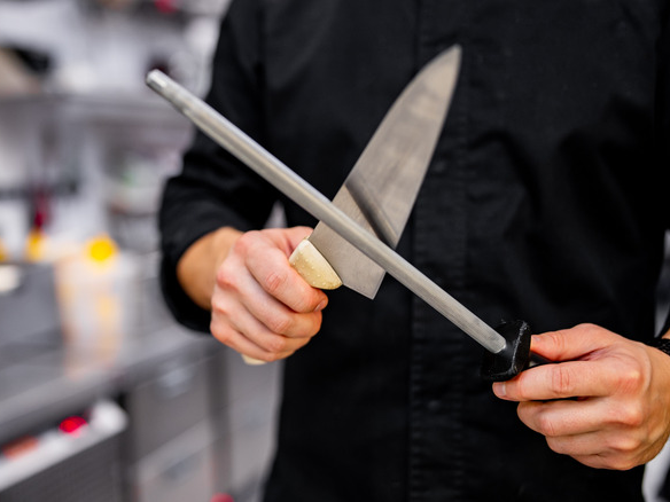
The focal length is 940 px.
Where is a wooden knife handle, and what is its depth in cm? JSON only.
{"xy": [310, 274], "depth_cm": 68.6}
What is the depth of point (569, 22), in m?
0.88
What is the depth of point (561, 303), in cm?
88.4
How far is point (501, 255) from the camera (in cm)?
87.8
